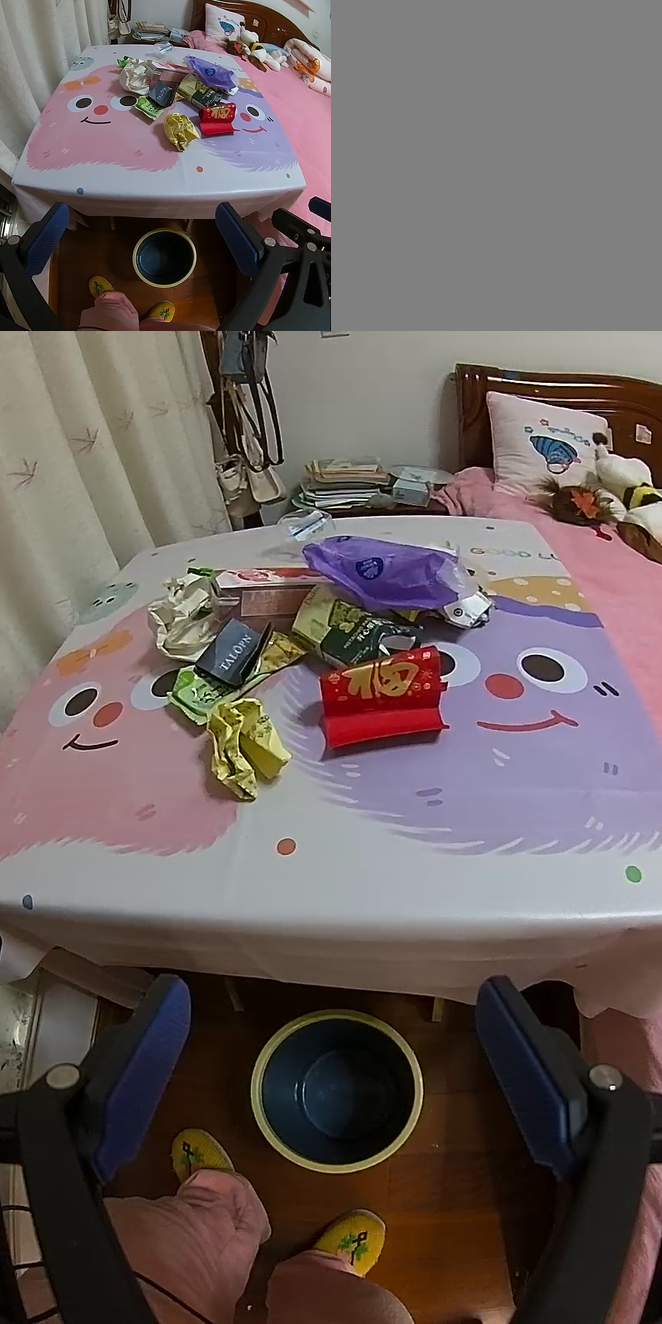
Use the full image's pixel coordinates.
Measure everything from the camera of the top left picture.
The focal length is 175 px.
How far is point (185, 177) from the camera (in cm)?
29.4
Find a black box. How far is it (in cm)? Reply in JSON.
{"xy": [161, 95], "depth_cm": 37.9}
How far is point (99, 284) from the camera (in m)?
0.640
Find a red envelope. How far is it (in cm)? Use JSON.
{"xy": [217, 118], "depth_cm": 34.7}
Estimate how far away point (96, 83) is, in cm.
45.7
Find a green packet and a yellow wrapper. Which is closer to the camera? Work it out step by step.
Green packet: pixel (148, 107), depth ~ 37.1 cm
Yellow wrapper: pixel (179, 130), depth ~ 30.6 cm
Depths: 30.6 < 37.1
Answer: yellow wrapper
